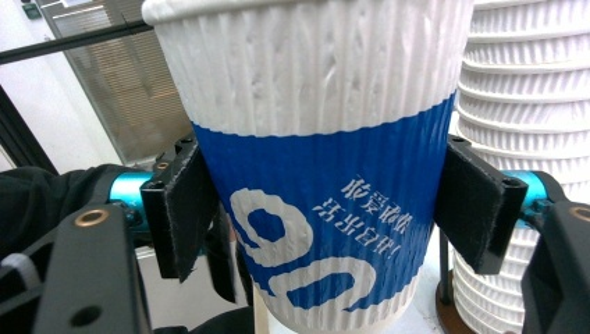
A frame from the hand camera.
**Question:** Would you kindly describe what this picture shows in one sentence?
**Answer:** A gripper with two jaws is holding a white and blue paper cup with white lettering, with a tall stack of white ridged cups to the right and a window with blinds in the background.

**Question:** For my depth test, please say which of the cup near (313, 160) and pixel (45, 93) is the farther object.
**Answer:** pixel (45, 93)

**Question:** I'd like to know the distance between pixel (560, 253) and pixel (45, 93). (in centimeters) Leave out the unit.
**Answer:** 288.6

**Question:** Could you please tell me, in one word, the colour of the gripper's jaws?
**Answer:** Black

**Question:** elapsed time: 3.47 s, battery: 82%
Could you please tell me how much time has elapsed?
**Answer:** 3.47 s

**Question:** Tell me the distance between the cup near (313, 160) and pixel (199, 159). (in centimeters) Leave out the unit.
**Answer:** 3.8

